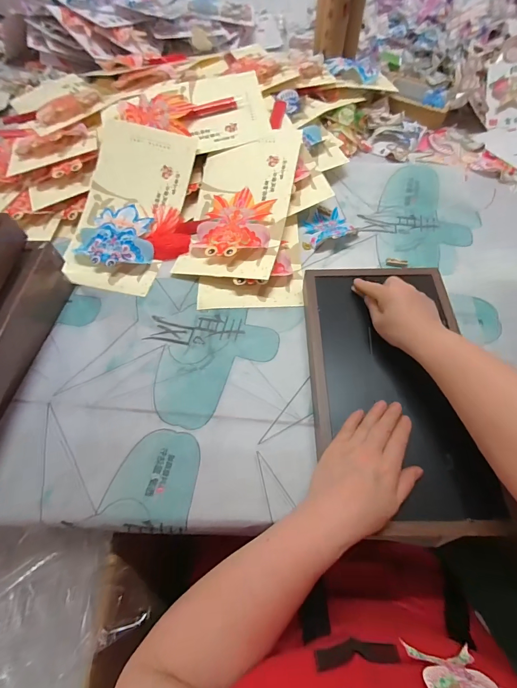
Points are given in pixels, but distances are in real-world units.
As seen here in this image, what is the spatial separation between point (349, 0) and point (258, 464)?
39.69 inches

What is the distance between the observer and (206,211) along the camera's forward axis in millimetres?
613

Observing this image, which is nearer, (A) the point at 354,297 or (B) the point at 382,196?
(A) the point at 354,297

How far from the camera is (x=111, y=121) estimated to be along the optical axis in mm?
631

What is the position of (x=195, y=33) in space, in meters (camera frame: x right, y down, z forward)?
(-0.167, -0.825, 0.880)

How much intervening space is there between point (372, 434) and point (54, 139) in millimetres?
766

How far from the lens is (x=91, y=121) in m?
0.690

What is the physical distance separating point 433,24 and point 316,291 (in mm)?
1085

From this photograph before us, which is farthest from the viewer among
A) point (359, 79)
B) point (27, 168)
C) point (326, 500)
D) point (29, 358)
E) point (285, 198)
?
point (359, 79)

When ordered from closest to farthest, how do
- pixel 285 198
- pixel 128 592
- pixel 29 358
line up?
pixel 128 592 → pixel 29 358 → pixel 285 198

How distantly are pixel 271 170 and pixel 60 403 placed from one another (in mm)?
514

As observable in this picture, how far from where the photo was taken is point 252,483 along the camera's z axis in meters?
0.403

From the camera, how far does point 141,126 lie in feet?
2.014

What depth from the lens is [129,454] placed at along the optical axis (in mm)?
422

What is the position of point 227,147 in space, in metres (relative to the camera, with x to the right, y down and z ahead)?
(-0.059, -0.373, 0.629)

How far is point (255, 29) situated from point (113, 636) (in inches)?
57.06

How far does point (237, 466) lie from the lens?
41.3 cm

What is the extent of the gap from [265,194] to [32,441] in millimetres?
524

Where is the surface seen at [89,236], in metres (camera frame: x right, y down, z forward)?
(-0.297, -0.191, 0.585)

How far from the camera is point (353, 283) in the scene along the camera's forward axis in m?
0.475

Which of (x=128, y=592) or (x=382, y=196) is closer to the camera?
(x=128, y=592)

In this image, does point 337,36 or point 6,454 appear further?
point 337,36

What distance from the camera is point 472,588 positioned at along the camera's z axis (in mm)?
515
